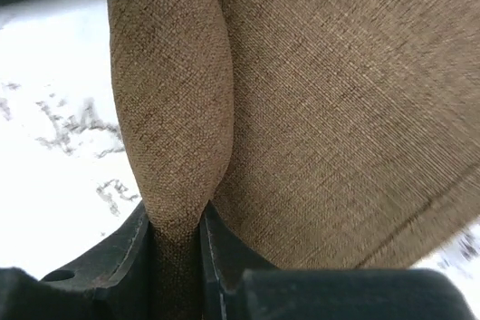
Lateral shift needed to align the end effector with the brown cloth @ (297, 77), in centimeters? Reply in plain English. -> Best guess: 4.4 centimetres right.
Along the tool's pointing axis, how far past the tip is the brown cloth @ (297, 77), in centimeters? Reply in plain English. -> About 2.5 centimetres along the axis.
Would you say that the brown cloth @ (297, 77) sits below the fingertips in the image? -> No.
